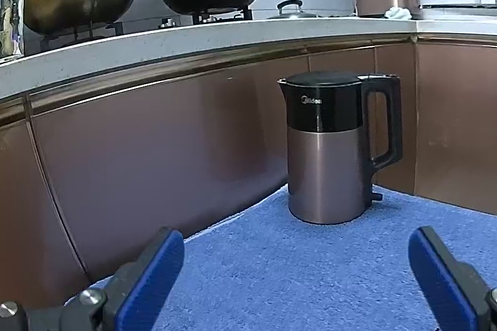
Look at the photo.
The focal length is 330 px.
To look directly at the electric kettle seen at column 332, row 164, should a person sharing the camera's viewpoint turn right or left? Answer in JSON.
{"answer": "right"}
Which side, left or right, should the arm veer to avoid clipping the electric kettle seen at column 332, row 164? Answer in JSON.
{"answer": "left"}
